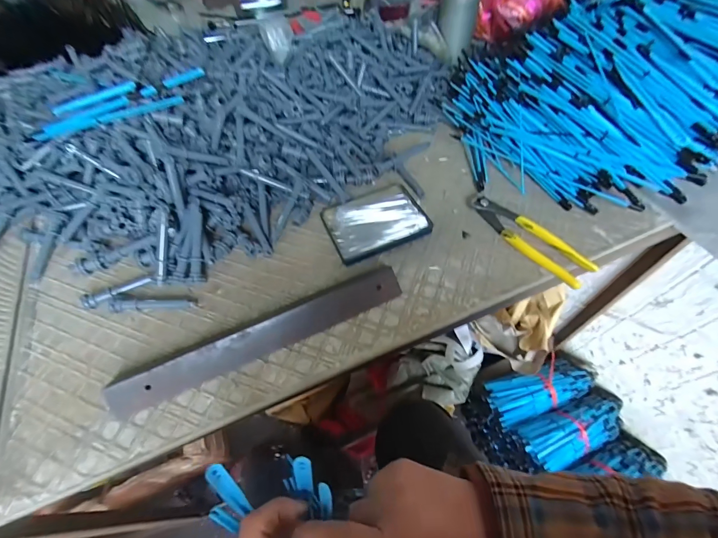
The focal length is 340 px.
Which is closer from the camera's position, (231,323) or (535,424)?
(231,323)

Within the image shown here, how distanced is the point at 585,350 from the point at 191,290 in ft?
3.186

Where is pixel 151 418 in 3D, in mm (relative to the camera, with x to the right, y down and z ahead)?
(-205, 148, 333)

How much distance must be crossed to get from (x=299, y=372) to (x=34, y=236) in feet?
1.372

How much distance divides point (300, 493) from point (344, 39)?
0.664 metres

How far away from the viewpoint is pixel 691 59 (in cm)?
40.3

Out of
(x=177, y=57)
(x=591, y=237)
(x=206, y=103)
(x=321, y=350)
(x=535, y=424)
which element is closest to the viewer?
(x=321, y=350)

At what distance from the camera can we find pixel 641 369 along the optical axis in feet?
2.536

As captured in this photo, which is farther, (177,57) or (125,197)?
(177,57)

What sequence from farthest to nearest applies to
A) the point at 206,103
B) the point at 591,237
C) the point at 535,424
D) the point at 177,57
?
1. the point at 535,424
2. the point at 177,57
3. the point at 206,103
4. the point at 591,237

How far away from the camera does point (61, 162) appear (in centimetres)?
48.4

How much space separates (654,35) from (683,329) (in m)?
0.537

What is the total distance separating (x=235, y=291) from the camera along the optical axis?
413 millimetres

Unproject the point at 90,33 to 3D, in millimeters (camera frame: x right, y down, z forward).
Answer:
(-561, -493, 705)

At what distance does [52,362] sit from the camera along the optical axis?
1.216ft

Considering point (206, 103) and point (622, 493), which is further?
point (206, 103)

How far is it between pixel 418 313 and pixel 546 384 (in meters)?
0.698

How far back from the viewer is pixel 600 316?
83.5cm

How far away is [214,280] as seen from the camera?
16.60 inches

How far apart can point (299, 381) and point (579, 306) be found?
0.823m

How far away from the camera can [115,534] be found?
819mm

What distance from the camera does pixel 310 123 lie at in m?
0.515

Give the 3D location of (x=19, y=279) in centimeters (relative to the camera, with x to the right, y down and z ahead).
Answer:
(-43.4, 1.3, 43.1)
